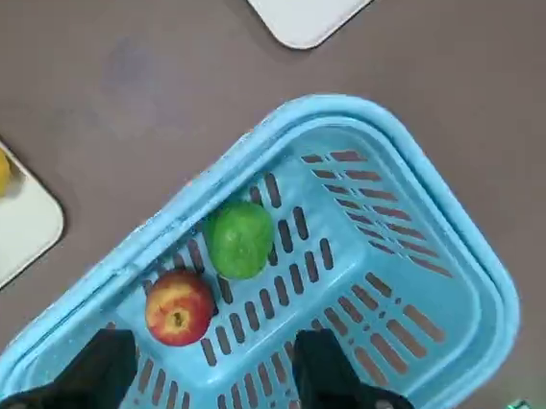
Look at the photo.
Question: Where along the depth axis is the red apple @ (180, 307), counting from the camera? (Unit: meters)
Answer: About 0.350 meters from the camera.

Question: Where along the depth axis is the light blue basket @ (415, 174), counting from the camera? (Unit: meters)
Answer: About 0.226 meters from the camera.

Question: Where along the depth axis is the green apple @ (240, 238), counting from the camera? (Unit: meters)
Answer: About 0.332 meters from the camera.

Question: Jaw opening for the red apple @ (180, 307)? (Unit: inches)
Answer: Around 2.6 inches, I'd say.

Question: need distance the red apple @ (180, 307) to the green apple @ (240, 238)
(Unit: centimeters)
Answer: Looks like 8.9 centimeters.

